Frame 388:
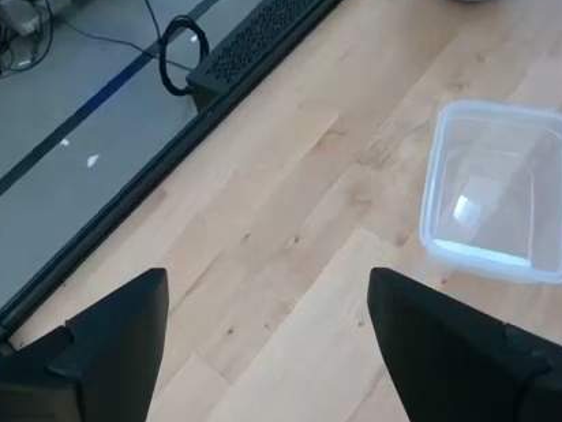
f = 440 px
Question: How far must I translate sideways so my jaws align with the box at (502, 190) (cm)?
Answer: right: 25.3

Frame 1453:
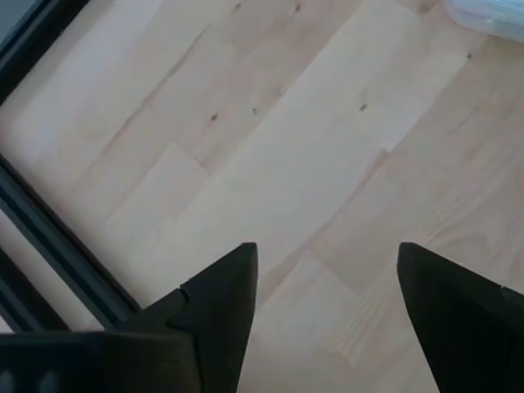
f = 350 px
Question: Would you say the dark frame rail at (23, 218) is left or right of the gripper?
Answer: left

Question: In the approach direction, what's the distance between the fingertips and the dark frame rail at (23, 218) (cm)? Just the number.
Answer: 16.0

